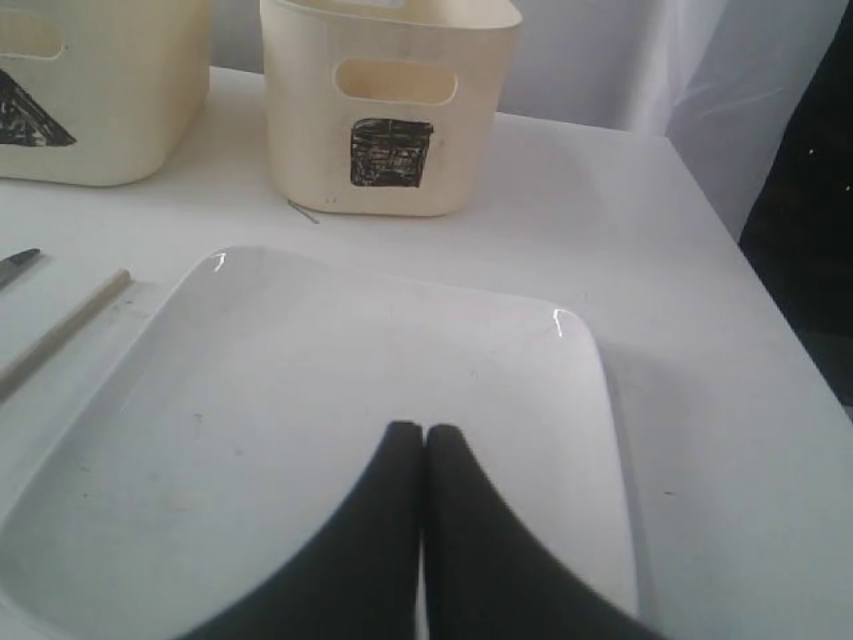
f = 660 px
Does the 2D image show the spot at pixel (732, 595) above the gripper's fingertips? No.
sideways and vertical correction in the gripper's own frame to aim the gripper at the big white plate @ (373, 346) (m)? left by 0.026; down by 0.089
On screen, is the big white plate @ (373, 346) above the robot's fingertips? Yes.
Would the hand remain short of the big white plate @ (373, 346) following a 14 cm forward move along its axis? Yes.
